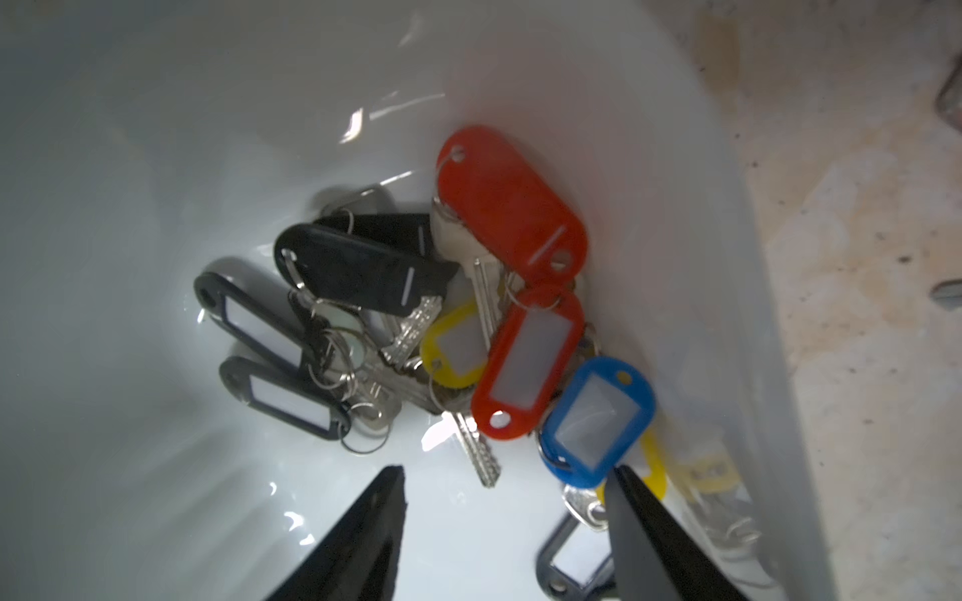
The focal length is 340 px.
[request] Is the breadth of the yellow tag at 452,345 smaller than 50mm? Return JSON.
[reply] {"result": true}
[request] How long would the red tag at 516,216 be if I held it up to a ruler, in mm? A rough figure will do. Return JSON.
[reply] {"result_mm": 48}
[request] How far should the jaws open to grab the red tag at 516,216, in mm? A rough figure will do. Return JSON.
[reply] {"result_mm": 22}
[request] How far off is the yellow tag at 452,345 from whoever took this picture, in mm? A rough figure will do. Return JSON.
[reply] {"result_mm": 100}
